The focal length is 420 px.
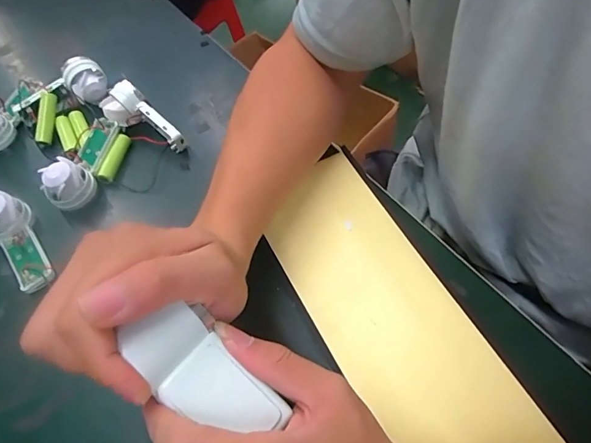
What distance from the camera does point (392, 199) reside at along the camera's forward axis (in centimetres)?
37.5

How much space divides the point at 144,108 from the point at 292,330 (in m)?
0.25

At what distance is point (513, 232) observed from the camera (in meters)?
0.35

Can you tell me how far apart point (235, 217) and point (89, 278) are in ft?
0.34

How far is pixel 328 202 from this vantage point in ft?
1.20

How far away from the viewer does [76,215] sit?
14.44 inches

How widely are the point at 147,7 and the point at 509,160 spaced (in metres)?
0.47

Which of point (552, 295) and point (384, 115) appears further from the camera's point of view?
point (384, 115)

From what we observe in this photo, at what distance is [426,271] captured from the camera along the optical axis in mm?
337

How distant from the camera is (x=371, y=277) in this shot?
13.20 inches

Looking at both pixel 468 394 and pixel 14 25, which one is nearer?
pixel 468 394

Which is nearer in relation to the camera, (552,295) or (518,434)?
(518,434)

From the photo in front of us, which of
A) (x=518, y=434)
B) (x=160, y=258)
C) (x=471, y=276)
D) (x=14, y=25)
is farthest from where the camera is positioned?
(x=14, y=25)

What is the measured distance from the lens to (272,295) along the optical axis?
0.34 metres

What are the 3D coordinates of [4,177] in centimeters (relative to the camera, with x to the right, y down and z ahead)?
(-26.9, -4.1, 39.1)

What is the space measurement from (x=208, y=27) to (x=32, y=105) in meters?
0.71

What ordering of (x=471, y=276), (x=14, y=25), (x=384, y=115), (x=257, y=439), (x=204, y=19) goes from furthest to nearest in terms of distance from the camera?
(x=204, y=19)
(x=384, y=115)
(x=14, y=25)
(x=471, y=276)
(x=257, y=439)

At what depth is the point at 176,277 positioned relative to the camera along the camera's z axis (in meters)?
0.19

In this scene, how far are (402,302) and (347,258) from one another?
5.5 cm

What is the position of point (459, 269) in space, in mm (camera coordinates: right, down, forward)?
(131, 38, 341)

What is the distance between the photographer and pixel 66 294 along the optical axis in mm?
184

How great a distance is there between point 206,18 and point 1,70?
62.2cm

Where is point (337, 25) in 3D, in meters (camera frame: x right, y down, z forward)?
(0.030, -0.143, 0.309)
